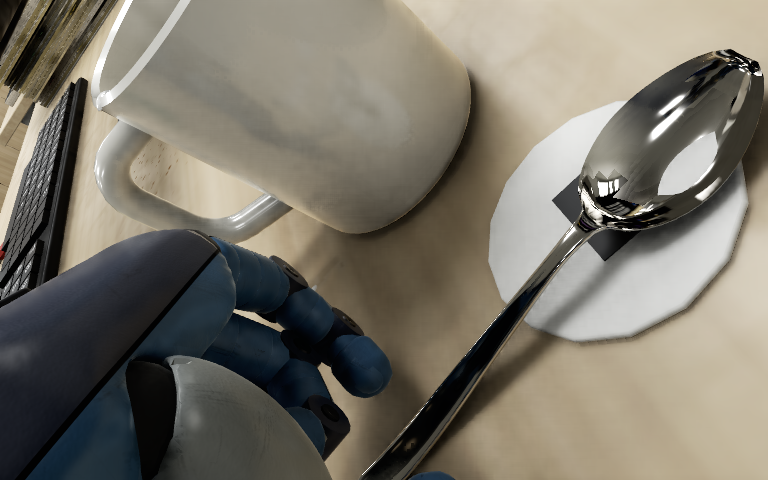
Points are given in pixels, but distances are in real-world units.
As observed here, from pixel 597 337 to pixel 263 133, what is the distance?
0.320 feet

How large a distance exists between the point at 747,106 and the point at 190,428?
0.122 m

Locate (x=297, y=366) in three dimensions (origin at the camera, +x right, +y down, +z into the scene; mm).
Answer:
(-21, 31, 144)

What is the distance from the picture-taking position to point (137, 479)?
0.225 ft

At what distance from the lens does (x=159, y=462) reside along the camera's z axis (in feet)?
0.241

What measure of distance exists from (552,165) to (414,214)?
0.051 meters

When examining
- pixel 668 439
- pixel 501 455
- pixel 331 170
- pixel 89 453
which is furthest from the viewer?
pixel 331 170

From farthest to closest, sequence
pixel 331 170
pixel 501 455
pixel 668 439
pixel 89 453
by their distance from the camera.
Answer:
pixel 331 170 → pixel 501 455 → pixel 668 439 → pixel 89 453

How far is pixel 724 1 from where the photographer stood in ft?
0.462

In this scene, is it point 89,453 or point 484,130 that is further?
point 484,130

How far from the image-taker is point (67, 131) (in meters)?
0.669

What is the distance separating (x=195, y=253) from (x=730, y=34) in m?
0.130

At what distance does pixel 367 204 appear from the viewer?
184 millimetres

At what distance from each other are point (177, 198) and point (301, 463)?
0.303 meters

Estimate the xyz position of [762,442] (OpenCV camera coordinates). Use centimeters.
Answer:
(6.5, 3.5, 10.1)

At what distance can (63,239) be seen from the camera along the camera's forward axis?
20.71 inches

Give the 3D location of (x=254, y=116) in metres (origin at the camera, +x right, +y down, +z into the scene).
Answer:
(-0.034, -0.032, 0.151)

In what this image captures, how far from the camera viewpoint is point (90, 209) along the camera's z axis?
50.1cm

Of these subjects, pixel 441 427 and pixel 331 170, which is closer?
pixel 441 427

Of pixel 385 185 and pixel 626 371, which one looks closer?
pixel 626 371

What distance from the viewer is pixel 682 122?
13.2cm

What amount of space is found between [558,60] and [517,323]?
8.5 cm

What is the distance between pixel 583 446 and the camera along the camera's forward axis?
0.122 metres
